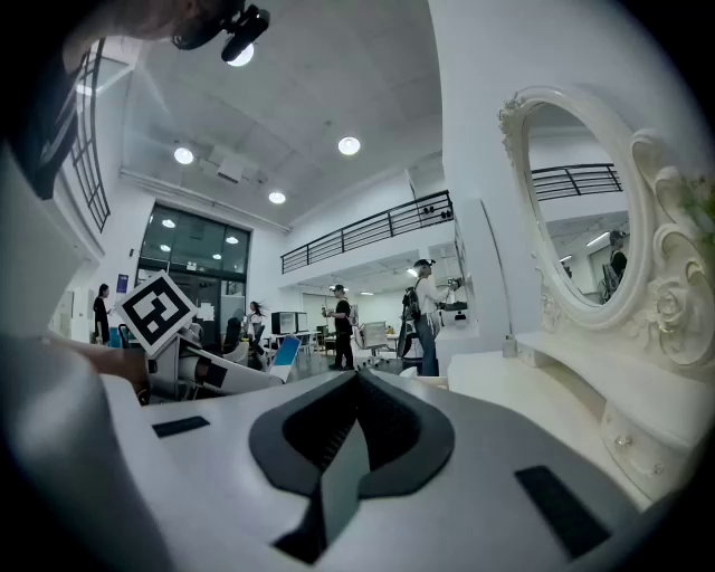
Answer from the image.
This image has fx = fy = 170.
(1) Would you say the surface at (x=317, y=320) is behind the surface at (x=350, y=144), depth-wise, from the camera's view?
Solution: yes
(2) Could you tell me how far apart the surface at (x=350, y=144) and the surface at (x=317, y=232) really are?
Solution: approx. 283 cm
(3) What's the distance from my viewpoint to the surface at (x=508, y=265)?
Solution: approx. 89 cm
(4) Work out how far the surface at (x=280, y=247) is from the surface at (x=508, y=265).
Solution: approx. 684 cm
